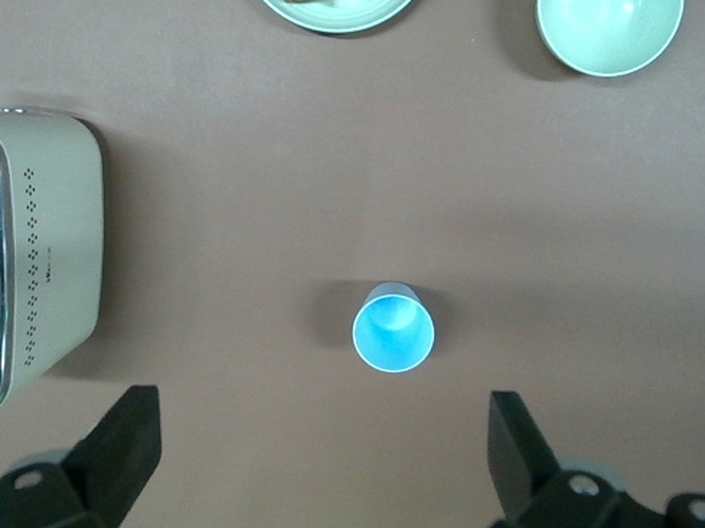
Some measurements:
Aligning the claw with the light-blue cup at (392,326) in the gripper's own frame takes 4.4 centimeters right and 10.1 centimeters down.
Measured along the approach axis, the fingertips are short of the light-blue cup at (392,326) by 42.6 centimeters.
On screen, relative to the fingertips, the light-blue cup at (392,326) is higher.
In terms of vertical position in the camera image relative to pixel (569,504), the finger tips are further up.
